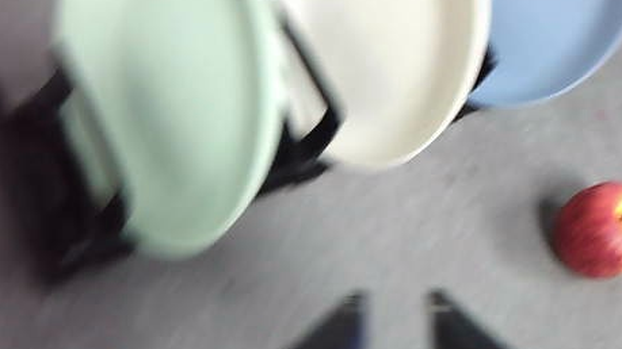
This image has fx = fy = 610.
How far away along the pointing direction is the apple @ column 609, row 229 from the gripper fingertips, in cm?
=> ~30.3 centimeters
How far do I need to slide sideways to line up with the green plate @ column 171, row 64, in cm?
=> left 12.7 centimeters
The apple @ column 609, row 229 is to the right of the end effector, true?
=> yes
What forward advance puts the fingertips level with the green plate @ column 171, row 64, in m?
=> ~0.235 meters
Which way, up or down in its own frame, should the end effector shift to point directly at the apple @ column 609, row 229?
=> down
